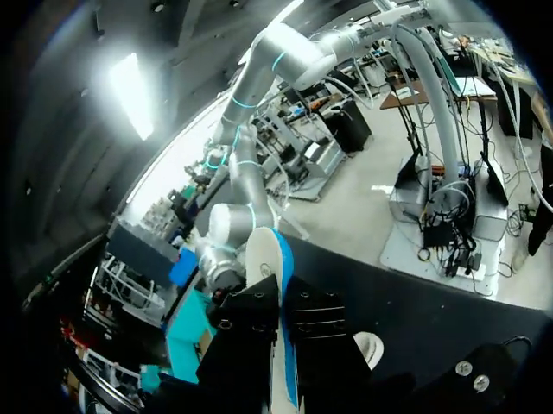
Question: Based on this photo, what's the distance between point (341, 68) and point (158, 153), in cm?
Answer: 489.3 centimeters.

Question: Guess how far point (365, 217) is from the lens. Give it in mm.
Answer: 1388 millimeters.

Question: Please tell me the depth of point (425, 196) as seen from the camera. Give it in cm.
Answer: 80.3 centimeters.

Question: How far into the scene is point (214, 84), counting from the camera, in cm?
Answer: 372.6 centimeters.

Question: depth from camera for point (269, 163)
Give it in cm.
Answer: 322.4 centimeters.

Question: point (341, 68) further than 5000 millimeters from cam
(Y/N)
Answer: N.

